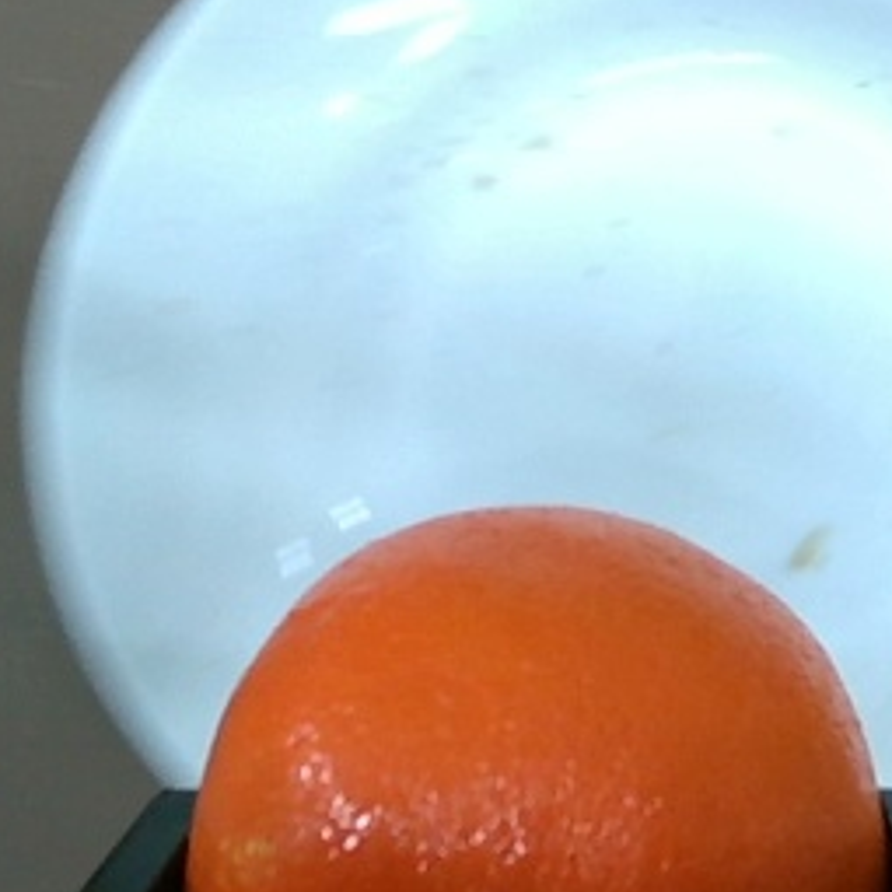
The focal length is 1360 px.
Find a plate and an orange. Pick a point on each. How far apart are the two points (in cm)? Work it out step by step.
Plate: at (774, 155), depth ~ 22.7 cm
Orange: at (540, 837), depth ~ 11.9 cm
Offset in the image plane ~ 8.0 cm
Depth offset = 22.7 - 11.9 = 10.8 cm
Straight-line distance = sqrt(offset in the image plane**2 + depth offset**2) = sqrt(8.0**2 + 10.8**2) = 13.4 cm
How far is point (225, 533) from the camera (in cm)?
23.7
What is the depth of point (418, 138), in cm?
22.0
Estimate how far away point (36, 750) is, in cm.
27.1
